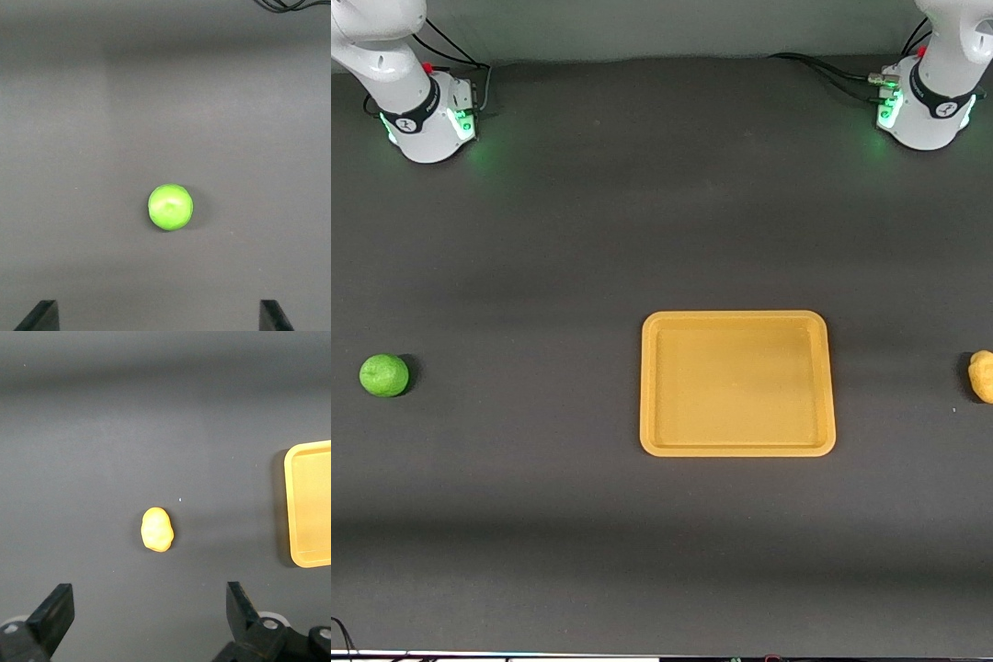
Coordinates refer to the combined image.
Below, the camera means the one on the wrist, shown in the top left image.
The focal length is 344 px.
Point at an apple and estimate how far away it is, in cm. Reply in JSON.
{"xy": [171, 206], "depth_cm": 54.7}
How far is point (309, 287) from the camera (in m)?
0.634
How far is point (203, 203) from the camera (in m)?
0.621
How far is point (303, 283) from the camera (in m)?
0.633
